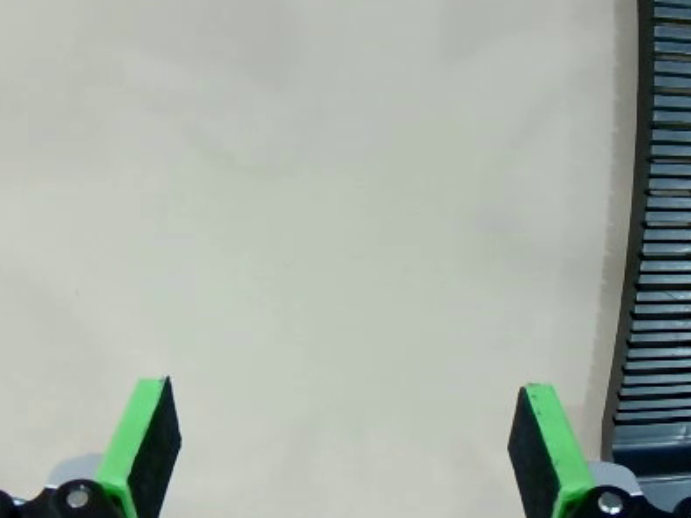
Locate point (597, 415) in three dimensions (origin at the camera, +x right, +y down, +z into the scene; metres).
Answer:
(0.147, 0.093, 0.339)

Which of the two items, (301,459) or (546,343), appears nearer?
(546,343)

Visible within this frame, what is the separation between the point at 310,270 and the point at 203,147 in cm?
8.5

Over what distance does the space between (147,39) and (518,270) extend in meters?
0.23

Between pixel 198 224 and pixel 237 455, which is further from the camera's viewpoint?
pixel 237 455

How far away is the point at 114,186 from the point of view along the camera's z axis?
0.33 m

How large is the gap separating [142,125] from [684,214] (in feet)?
0.92

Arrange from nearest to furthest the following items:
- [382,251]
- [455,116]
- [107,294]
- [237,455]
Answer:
[455,116] → [382,251] → [107,294] → [237,455]

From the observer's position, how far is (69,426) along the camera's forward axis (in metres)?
0.39

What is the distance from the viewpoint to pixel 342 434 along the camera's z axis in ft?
1.19

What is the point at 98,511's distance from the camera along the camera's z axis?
85 mm

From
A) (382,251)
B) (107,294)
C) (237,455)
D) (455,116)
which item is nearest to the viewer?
(455,116)

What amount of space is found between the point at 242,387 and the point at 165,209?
11.3cm

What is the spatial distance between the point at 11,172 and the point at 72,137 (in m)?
0.05

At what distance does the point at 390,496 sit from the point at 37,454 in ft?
0.83

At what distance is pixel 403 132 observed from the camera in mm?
299

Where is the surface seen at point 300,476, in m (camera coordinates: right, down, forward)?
(-0.028, 0.137, 0.377)

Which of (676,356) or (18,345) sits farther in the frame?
(18,345)

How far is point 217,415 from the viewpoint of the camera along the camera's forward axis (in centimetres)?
36.9

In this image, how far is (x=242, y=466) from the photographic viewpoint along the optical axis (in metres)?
0.38

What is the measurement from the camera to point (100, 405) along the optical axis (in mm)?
380

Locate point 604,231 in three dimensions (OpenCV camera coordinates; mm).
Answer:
(133, -13, 303)

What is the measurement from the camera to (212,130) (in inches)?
12.18
